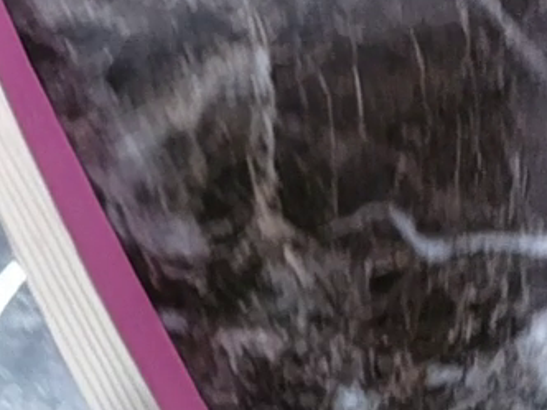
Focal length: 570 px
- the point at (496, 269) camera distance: 107 millimeters
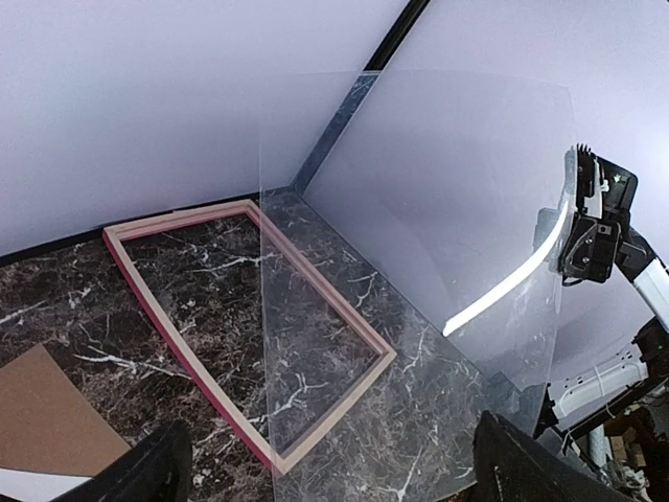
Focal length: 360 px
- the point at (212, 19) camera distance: 401 millimeters
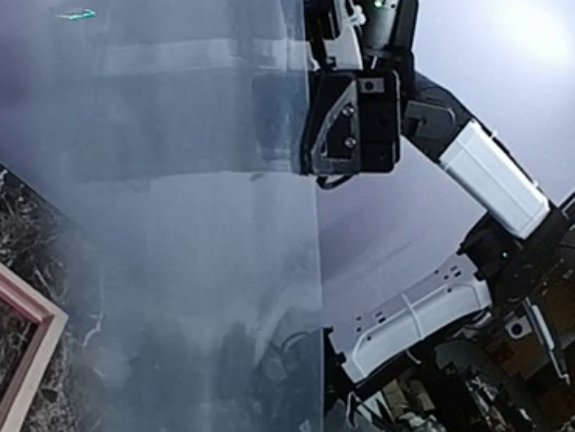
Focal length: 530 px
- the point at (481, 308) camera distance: 600 millimeters
